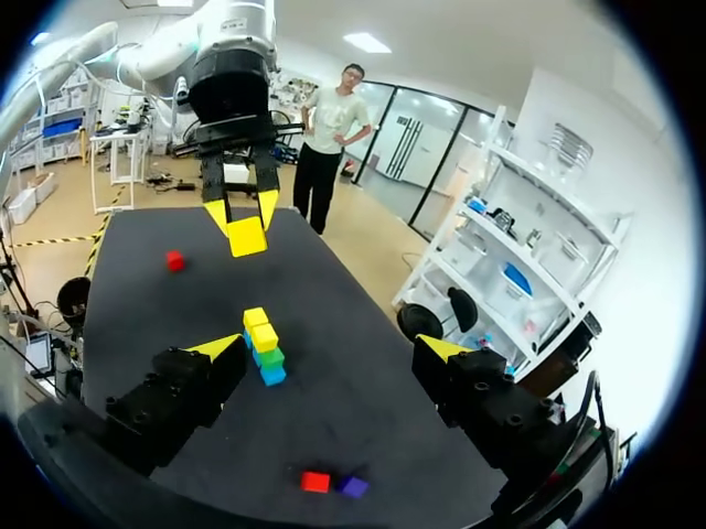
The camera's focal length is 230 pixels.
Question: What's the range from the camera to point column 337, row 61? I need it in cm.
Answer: 305

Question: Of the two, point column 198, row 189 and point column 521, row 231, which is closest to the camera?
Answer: point column 521, row 231

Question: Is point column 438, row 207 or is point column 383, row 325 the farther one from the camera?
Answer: point column 438, row 207

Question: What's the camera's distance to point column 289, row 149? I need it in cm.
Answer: 376

